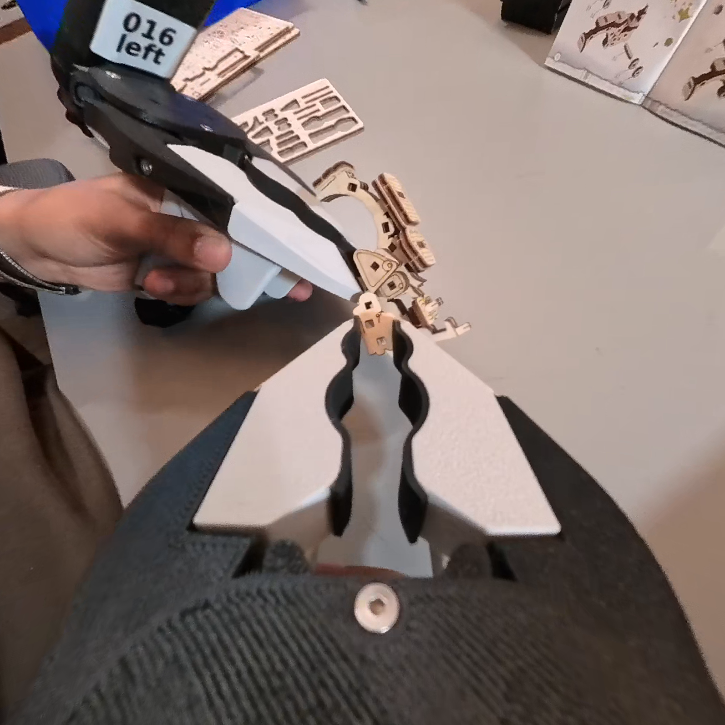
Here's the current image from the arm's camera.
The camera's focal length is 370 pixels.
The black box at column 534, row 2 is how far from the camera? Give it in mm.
about 298 millimetres
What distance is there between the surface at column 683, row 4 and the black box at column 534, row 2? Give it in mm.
about 132 millimetres
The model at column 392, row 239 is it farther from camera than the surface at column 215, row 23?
no
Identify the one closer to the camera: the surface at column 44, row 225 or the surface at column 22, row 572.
the surface at column 22, row 572
